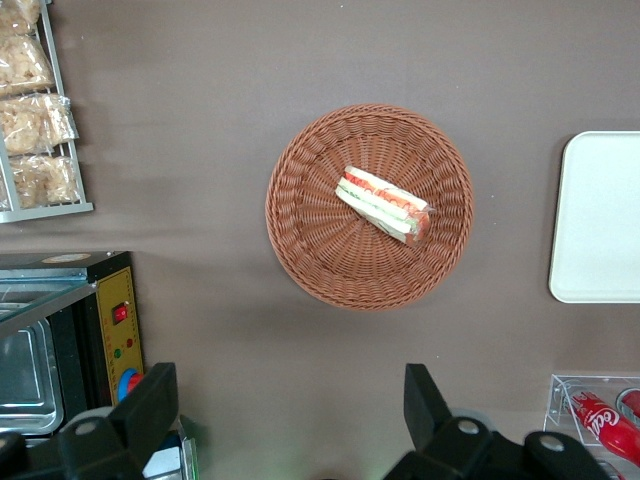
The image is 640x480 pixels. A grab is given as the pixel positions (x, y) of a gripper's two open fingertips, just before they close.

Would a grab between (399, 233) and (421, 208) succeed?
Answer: No

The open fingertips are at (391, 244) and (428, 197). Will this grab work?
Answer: Yes

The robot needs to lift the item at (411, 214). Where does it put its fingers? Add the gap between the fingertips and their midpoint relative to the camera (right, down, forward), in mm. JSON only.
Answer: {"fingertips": [[383, 239], [411, 185]], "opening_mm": 83, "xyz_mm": [103, -45, 538]}

